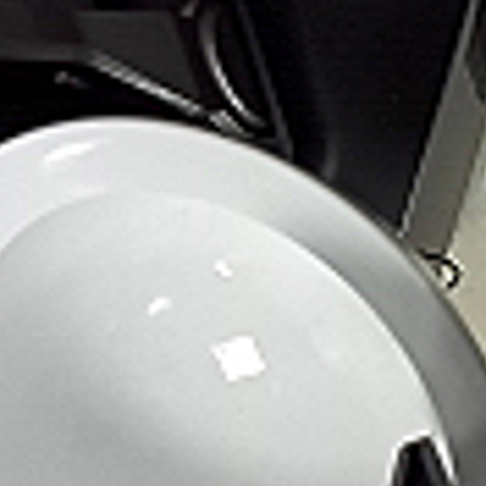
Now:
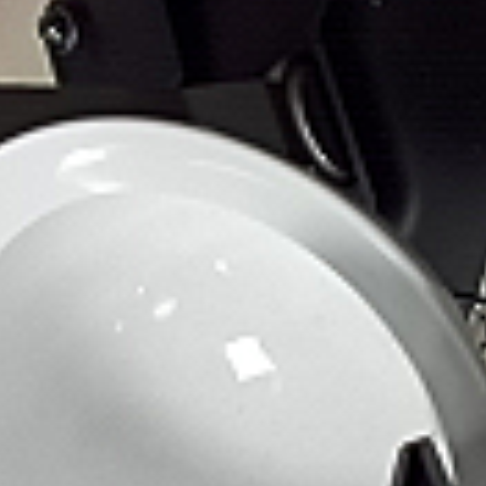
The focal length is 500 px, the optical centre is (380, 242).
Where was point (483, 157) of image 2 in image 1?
[401, 105]
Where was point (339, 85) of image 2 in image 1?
[256, 27]
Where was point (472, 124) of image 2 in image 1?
[390, 71]
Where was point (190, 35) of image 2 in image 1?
out of view
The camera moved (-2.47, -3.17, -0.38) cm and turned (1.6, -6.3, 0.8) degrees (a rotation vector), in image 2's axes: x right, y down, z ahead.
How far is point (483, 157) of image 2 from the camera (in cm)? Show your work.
Match in image 1: (401, 105)
Lens distortion: small
Corrected for the turn = (401, 105) rotated by (-1.6, 6.3, -0.8) degrees = (454, 118)
Shift in y = 118 - 157 = -39 px
Pixels from centre = 118 - 242 = -124 px
Depth = (focal length * move down - pixels from centre * move ahead) / shift = (500 * (-3.17) - (-124) * (-0.38)) / (-39) = (-1585 - 47.12) / (-39) = -1632.12 / (-39) = 41.8 cm
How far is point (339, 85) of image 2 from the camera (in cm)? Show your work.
Match in image 1: (256, 27)
Lens distortion: small
Corrected for the turn = (256, 27) rotated by (-1.6, 6.3, -0.8) degrees = (311, 49)
Shift in y = 49 - 85 = -36 px
Pixels from centre = 49 - 242 = -193 px
Depth = (focal length * move down - pixels from centre * move ahead) / shift = (500 * (-3.17) - (-193) * (-0.38)) / (-36) = (-1585 - 73.34) / (-36) = -1658.34 / (-36) = 46.1 cm
